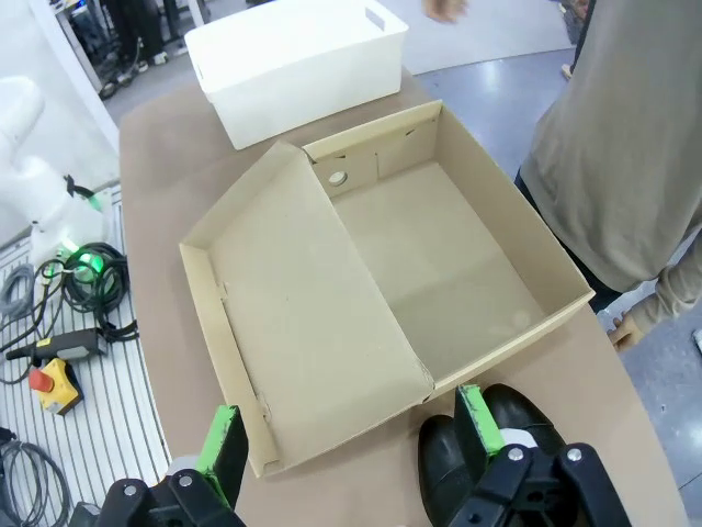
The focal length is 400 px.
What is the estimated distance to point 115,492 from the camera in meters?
0.083

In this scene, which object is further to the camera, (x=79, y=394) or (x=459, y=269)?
(x=79, y=394)

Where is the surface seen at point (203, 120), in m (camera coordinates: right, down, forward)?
(-0.285, -0.303, 0.707)

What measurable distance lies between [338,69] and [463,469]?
0.597 metres

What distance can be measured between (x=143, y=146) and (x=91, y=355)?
0.421 m

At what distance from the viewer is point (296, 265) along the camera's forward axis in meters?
0.457

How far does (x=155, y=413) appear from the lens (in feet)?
1.945

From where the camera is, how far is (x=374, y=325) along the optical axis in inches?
15.36

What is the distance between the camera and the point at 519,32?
2391 millimetres

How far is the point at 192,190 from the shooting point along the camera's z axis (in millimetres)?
628

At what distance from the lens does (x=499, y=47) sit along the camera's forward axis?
2.295 meters

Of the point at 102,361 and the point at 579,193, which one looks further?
the point at 102,361

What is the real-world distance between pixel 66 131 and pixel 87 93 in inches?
7.82

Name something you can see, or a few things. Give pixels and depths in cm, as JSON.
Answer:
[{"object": "shoes", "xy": [510, 413], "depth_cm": 40.6}, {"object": "emergency stop button", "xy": [48, 379], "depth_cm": 56.1}]

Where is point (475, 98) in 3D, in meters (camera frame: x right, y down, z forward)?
(0.733, -1.029, 2.091)

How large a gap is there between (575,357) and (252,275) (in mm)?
438

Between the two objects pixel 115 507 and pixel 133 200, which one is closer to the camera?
pixel 115 507

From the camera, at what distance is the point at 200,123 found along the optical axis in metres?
0.704
